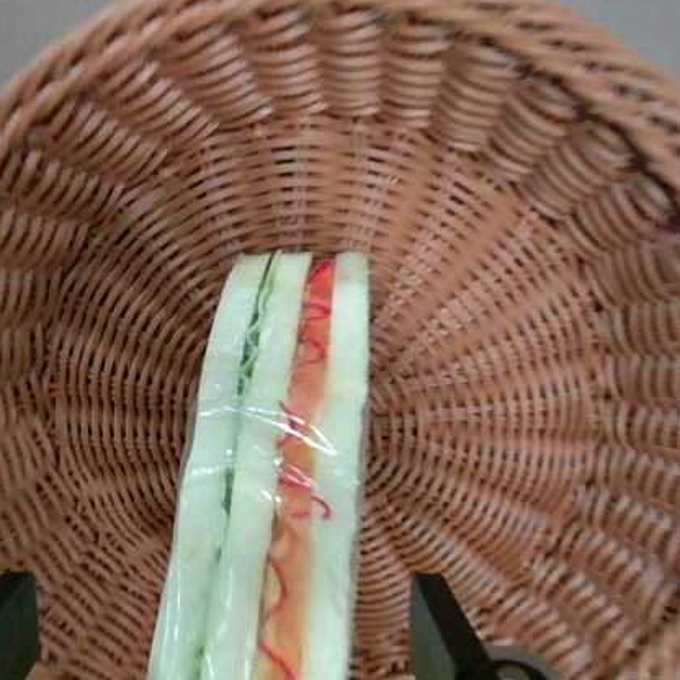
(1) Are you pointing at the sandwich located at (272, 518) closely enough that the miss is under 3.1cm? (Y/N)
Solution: Y
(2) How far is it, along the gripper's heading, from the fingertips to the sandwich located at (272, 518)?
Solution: 0.8cm
